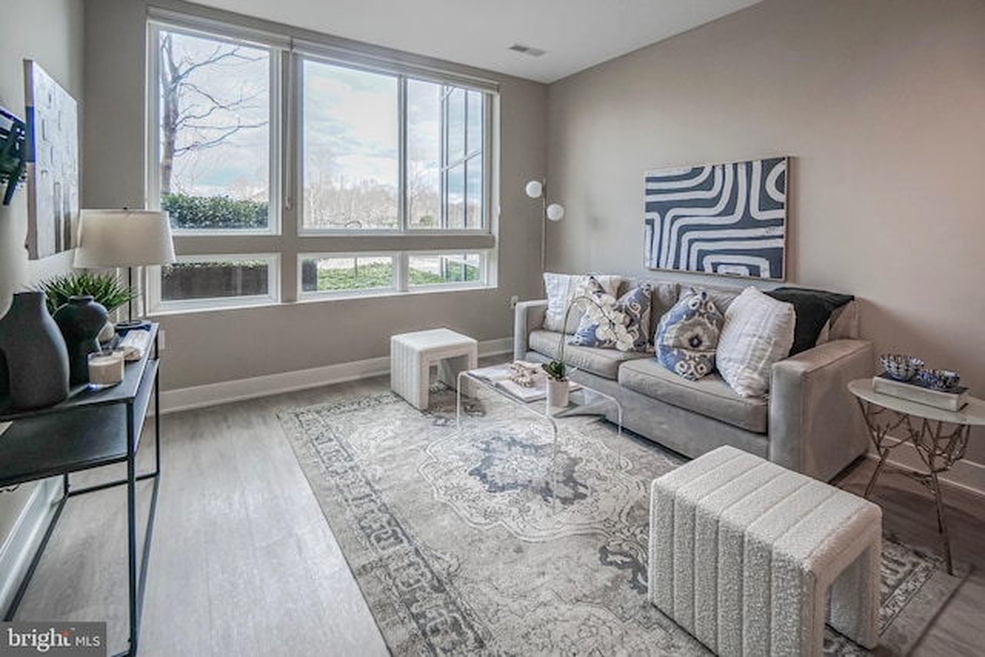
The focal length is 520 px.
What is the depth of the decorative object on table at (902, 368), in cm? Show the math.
Edges: (880, 361), (923, 367)
Actual span ≈ 19.0 cm
Span in the image = sqrt((923 - 880)^2 + (367 - 361)^2) = 43 px
Depth = focal length * actual span / span in the image = 520 * 19.0 / 43 = 229.8 cm
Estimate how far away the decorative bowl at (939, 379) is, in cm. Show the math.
Edges: (919, 376), (959, 382)
Actual span ≈ 16.9 cm
Span in the image = sqrt((959 - 919)^2 + (382 - 376)^2) = 40 px
Depth = focal length * actual span / span in the image = 520 * 16.9 / 40 = 219.7 cm
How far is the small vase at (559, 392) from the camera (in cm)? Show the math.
Edges: (557, 379), (557, 409)
Actual span ≈ 15.2 cm
Span in the image = 409 - 379 = 30 px
Depth = focal length * actual span / span in the image = 520 * 15.2 / 30 = 263.5 cm
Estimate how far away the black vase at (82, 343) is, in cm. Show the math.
Edges: (68, 298), (88, 380)
Actual span ≈ 26.7 cm
Span in the image = sqrt((88 - 68)^2 + (380 - 298)^2) = 84 px
Depth = focal length * actual span / span in the image = 520 * 26.7 / 84 = 165.3 cm
